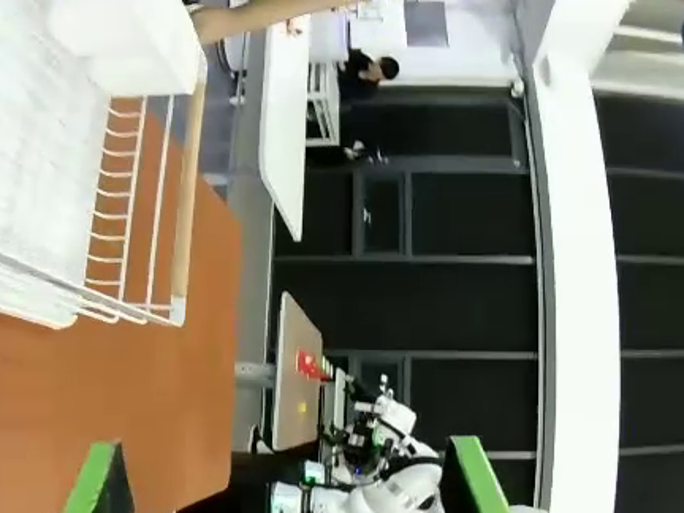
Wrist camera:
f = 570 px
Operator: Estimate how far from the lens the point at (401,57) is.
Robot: Estimated at 3.630 meters.
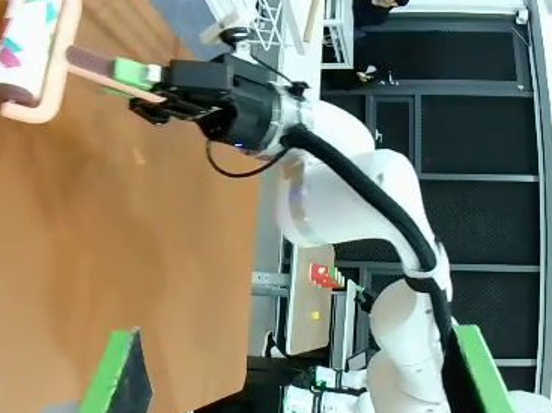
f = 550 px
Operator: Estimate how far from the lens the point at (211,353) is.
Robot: Estimated at 0.997 meters.
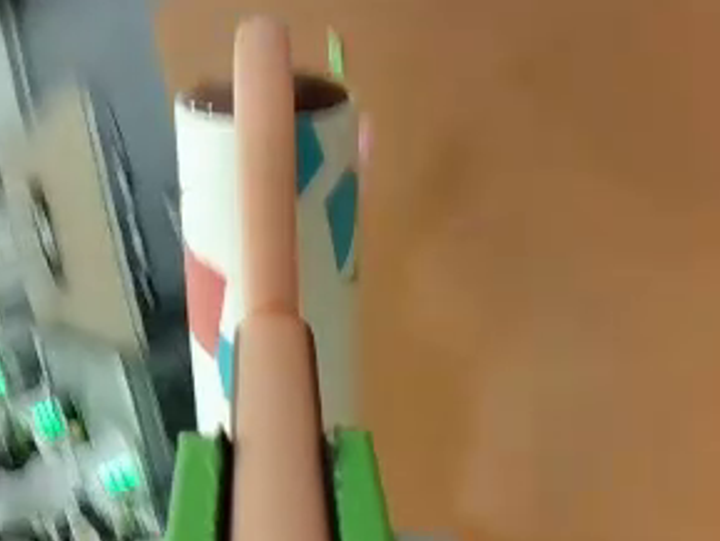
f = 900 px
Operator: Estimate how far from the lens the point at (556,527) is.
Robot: Estimated at 0.582 meters.
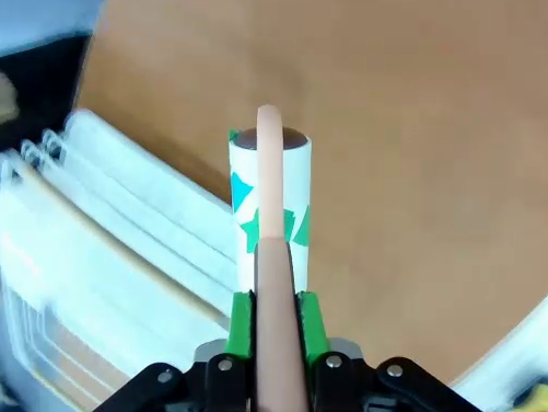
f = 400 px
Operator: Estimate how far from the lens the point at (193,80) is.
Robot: Estimated at 0.390 meters.
